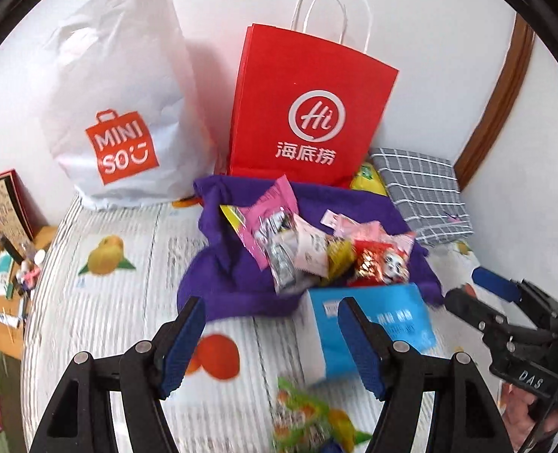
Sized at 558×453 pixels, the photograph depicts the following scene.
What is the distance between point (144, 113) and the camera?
211mm

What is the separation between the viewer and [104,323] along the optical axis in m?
0.184

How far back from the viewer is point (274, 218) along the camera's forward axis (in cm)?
28.0

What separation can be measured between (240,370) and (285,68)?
35.0 centimetres

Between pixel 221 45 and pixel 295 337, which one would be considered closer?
pixel 295 337

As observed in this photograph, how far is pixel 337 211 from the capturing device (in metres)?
0.400

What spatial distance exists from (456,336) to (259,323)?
0.326 metres

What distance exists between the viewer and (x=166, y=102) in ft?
0.699

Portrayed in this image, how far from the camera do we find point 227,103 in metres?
0.360

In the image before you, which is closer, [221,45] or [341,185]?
[221,45]

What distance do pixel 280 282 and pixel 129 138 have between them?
10.12 inches

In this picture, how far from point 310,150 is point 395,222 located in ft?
0.671

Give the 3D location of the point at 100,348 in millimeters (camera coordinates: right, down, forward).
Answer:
(-186, 125, 164)

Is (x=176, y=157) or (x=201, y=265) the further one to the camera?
(x=176, y=157)

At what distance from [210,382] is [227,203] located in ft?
0.793

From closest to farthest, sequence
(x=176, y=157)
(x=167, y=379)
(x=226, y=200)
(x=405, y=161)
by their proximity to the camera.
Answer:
(x=167, y=379) < (x=176, y=157) < (x=226, y=200) < (x=405, y=161)

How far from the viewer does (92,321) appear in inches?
7.09

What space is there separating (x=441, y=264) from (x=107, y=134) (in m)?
0.604

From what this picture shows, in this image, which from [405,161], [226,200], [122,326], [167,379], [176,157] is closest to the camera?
[167,379]

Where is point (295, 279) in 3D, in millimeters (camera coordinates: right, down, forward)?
(19, 60, 261)

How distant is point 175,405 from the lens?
152 millimetres

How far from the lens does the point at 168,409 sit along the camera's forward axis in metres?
0.147

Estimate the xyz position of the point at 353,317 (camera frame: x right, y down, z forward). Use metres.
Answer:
(0.033, 0.040, 0.094)
